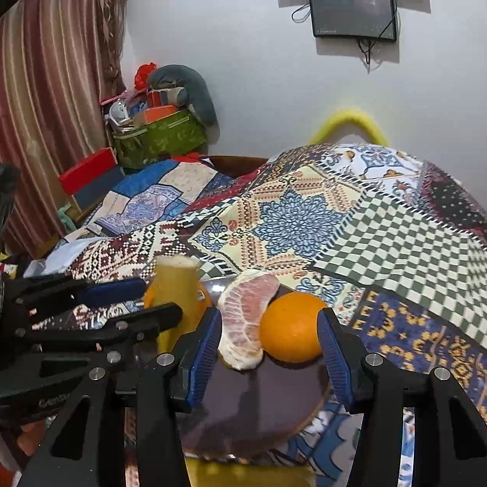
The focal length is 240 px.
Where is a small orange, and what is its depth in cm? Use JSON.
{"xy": [288, 325], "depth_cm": 17.6}
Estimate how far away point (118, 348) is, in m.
0.092
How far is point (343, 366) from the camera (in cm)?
7.2
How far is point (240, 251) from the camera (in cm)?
31.1
